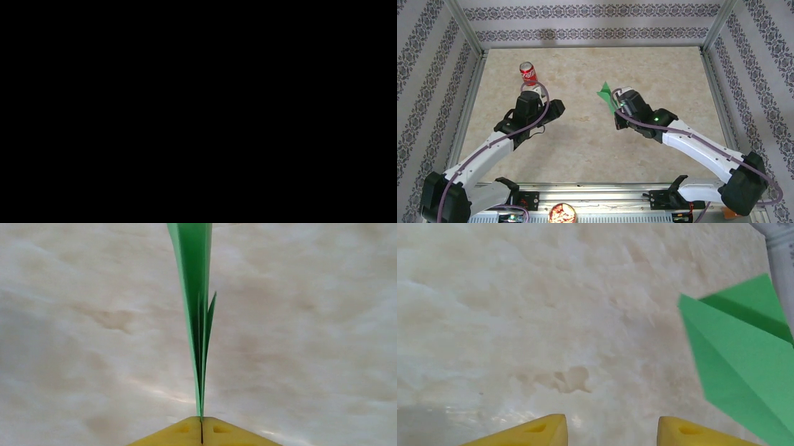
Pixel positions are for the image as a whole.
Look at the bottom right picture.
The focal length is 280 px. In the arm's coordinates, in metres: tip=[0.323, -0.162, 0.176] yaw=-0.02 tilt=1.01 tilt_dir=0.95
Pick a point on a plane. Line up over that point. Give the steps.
Plane: pixel (751, 356)
Going straight down, the gripper lands at: (465, 422)
Gap right in the image ≈ 0.179 m
Gap up in the image ≈ 0.055 m
Image right, in the arm's axes = (cos(yaw), sin(yaw)) = (cos(-0.02), sin(-0.02)) = (1.000, -0.020)
Image up, in the arm's axes = (-sin(yaw), cos(yaw)) = (0.020, 1.000)
Move = gap right × image right + gap up × image up = 0.179 × (1.000, -0.020) + 0.055 × (0.020, 1.000) = (0.180, 0.051) m
New position = tip + move = (0.323, -0.162) + (0.180, 0.051) = (0.503, -0.111) m
Length of the move = √(0.180² + 0.051²) = 0.187 m
Lined up already (within 0.02 m)? 0.187 ≥ 0.02, so no
